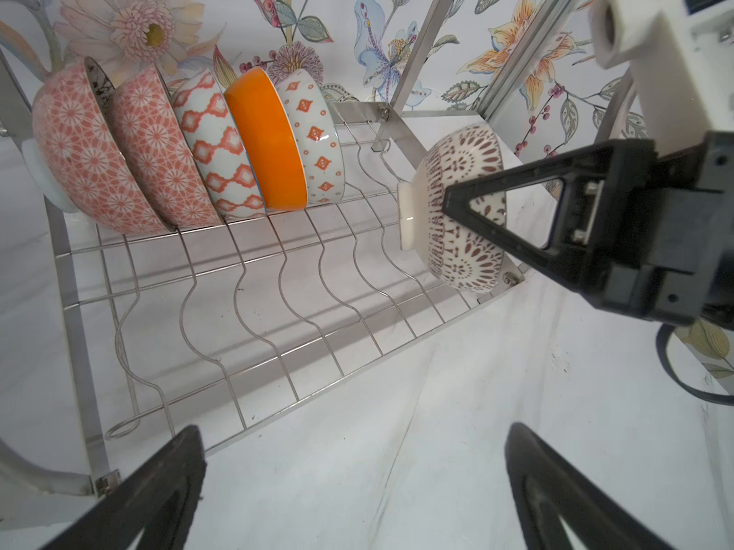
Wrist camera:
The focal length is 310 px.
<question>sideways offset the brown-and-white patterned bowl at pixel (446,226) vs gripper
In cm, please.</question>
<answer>5.0 to the right</answer>
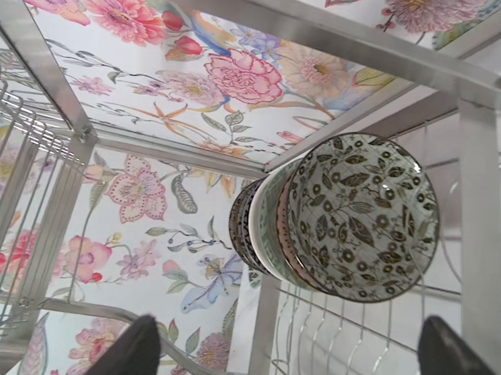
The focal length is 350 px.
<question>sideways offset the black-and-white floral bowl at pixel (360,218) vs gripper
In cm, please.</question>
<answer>6.2 to the right</answer>
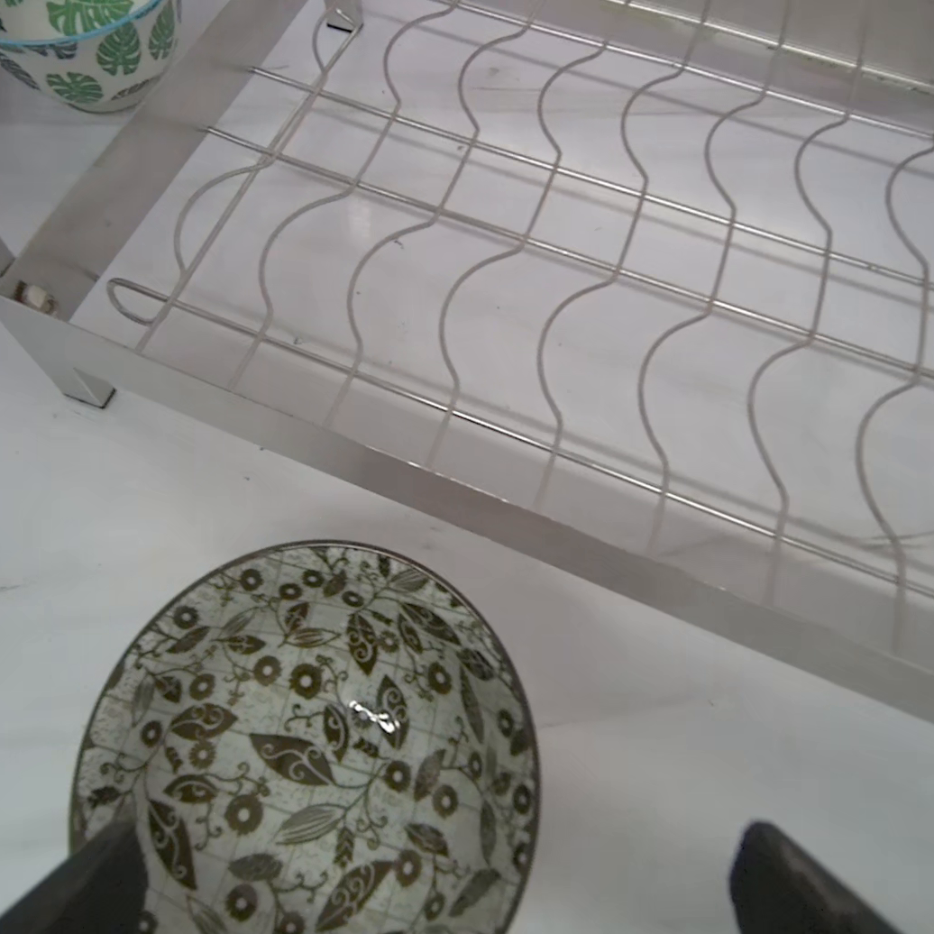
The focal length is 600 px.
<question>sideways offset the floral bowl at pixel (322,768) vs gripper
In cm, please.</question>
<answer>3.9 to the left</answer>
